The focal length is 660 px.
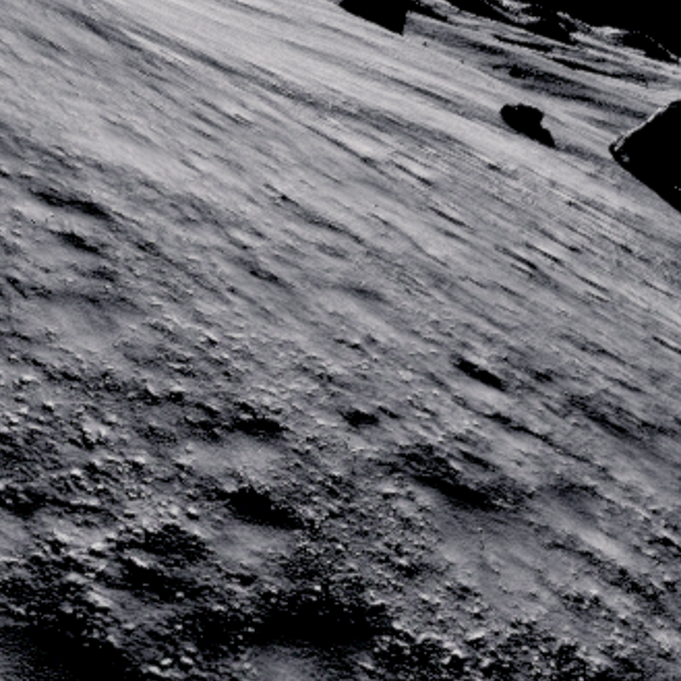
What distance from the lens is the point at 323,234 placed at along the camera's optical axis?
1141 cm

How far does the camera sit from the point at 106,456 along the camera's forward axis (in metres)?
5.75

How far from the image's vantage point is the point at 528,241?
16958 millimetres

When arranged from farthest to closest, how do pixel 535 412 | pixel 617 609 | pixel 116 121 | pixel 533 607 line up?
pixel 116 121 > pixel 535 412 > pixel 617 609 > pixel 533 607

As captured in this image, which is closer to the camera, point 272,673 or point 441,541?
point 272,673

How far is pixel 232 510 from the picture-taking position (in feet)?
19.1

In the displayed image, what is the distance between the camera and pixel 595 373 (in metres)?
11.5

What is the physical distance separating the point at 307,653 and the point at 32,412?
3.00 meters

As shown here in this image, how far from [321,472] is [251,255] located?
411cm

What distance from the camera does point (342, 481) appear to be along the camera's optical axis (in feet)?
21.8

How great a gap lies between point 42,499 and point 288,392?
2.89m

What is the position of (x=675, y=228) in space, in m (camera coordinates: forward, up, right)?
(31.54, 5.55, 16.63)

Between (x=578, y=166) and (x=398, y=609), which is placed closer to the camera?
(x=398, y=609)

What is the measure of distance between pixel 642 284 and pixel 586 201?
9557mm

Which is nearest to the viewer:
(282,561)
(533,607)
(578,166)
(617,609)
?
(282,561)

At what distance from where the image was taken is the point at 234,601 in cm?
515

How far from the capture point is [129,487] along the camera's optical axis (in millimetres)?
5592

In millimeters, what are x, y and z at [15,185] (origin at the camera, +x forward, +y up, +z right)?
(8546, 1946, -4017)

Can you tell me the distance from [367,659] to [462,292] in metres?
7.82

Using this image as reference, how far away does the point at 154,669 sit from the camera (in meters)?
4.50

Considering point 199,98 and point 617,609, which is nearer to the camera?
point 617,609

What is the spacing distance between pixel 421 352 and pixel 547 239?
33.4ft

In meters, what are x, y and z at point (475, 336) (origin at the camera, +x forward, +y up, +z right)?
(10.62, 0.08, 2.21)
